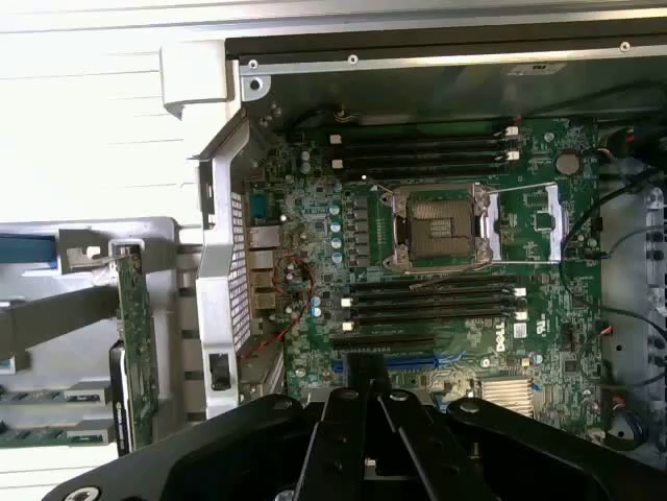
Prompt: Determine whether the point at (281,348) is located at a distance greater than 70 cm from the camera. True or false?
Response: False

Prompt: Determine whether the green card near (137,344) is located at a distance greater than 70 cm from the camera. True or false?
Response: False

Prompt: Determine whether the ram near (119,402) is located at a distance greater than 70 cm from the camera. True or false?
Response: False

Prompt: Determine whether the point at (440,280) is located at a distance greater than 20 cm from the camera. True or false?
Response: True

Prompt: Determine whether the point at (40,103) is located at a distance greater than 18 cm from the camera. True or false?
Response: True

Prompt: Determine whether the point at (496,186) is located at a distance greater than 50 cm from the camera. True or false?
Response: False

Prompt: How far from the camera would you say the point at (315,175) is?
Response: 36 cm

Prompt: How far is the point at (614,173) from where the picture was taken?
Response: 35 cm

